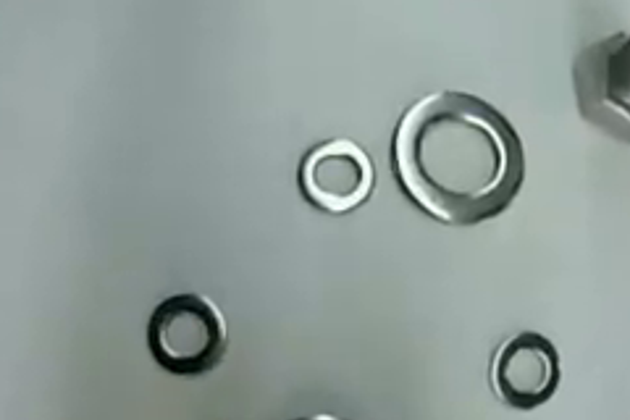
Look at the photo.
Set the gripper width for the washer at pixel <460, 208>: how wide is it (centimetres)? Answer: 3.7 centimetres
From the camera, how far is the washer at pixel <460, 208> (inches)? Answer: 5.4 inches
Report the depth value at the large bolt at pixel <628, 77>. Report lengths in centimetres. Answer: 12.7 centimetres
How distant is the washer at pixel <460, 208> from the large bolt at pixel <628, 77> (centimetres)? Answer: 6.2 centimetres
